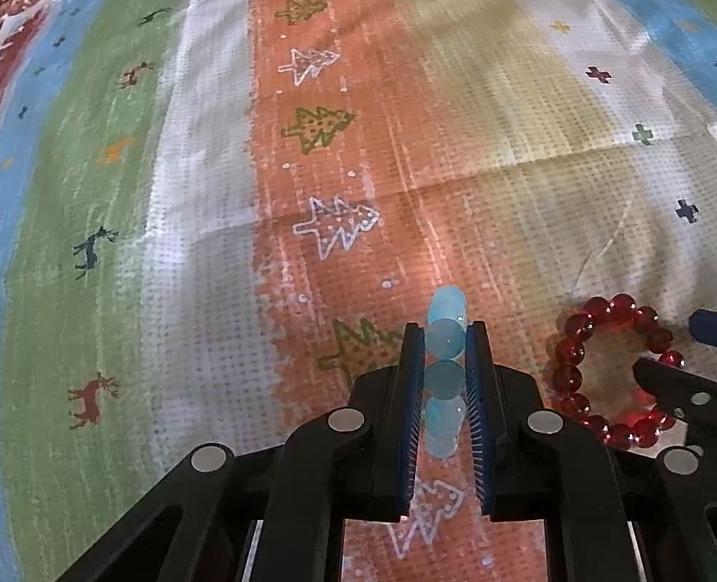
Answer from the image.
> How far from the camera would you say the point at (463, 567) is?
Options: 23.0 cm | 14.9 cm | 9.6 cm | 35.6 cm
14.9 cm
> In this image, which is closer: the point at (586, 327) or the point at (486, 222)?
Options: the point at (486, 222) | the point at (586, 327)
the point at (586, 327)
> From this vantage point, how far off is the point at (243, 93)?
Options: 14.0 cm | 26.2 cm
26.2 cm
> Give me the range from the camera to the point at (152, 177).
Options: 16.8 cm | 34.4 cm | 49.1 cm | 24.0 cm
24.0 cm
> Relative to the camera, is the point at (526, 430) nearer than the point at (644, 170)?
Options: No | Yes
Yes
